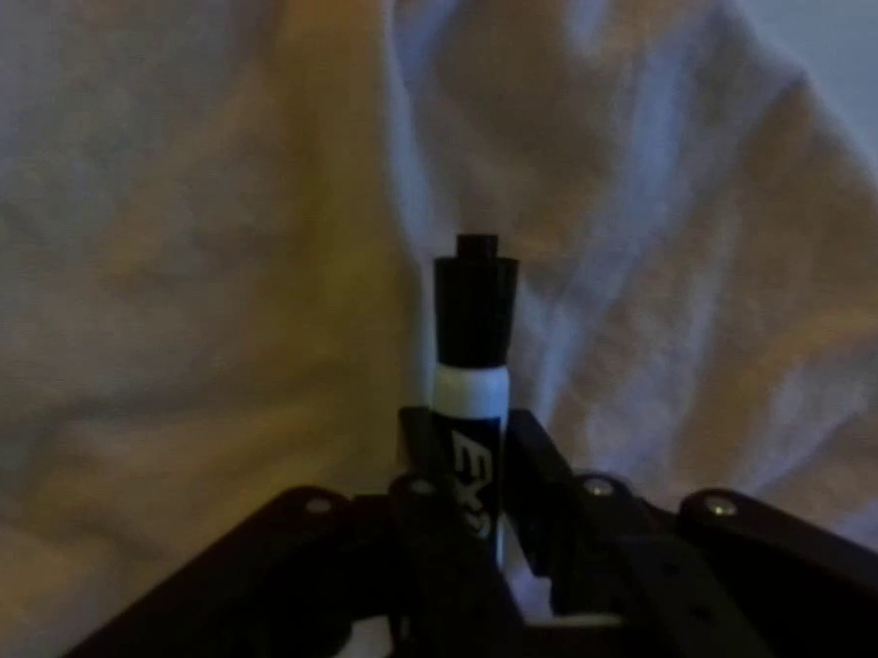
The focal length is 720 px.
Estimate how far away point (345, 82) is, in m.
0.165
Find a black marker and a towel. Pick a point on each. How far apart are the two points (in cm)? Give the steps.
Black marker: at (475, 276), depth ≈ 14.4 cm
Towel: at (74, 242), depth ≈ 18.0 cm
Offset in the image plane ≈ 9.4 cm
Depth offset = 18.0 - 14.4 = 3.6 cm
Total distance = √(offset in the image plane² + depth offset²) = √(9.4² + 3.6²) = 10.1 cm
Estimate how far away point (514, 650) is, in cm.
8.1
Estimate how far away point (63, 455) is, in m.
0.197
